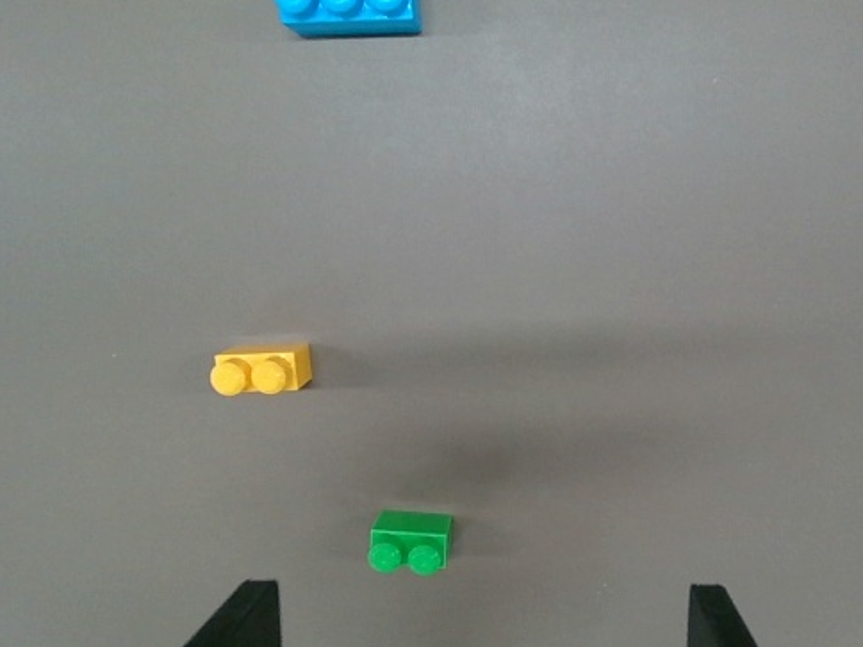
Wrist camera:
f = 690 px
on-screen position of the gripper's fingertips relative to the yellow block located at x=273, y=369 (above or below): below
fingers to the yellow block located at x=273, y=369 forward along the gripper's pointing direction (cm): 36.1
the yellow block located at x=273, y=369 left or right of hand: left
